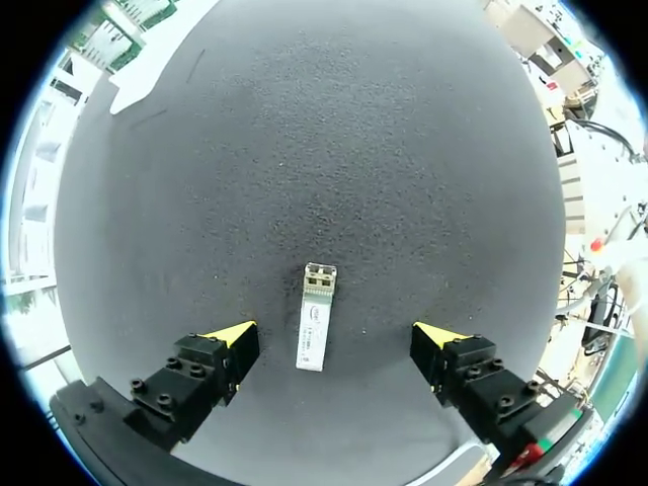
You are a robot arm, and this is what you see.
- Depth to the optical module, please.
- That's 95 mm.
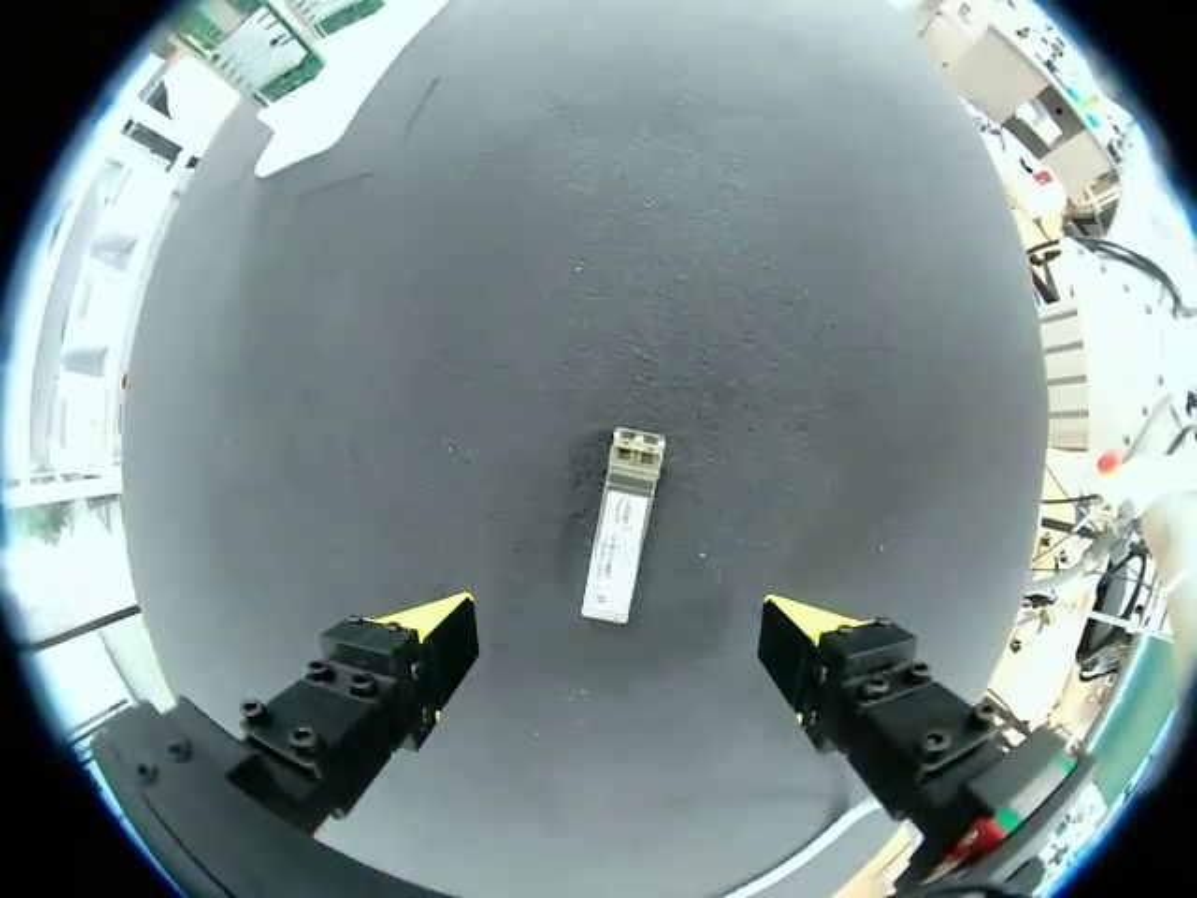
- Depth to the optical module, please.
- That's 107 mm.
